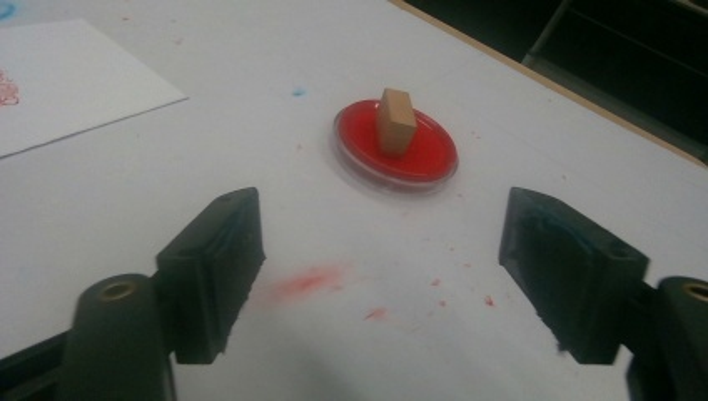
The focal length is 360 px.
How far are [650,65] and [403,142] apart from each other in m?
1.571

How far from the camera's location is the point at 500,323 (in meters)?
0.167

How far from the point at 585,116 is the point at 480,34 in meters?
1.451

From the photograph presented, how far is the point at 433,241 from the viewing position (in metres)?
0.191

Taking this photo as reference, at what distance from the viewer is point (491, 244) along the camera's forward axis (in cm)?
20.2

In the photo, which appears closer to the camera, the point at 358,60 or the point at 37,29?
the point at 37,29

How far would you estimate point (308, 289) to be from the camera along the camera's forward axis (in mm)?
152

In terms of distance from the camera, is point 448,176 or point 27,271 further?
point 448,176

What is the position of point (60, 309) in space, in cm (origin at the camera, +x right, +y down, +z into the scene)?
(-9.9, 3.7, 12.2)

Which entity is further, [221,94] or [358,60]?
[358,60]

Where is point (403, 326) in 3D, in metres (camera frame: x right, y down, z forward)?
(0.021, 0.052, 0.152)

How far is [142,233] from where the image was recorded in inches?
5.87

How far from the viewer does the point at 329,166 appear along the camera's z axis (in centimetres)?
21.0

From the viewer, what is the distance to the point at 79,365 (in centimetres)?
4.9

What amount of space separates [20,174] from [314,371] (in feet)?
0.487

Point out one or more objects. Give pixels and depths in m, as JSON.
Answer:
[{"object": "round red ink dish", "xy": [434, 154], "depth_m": 0.219}, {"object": "white sheet", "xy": [59, 79], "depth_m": 0.199}, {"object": "small wooden block", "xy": [396, 122], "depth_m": 0.189}]

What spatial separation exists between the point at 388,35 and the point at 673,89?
1.441 metres

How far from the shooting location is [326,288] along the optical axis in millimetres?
155
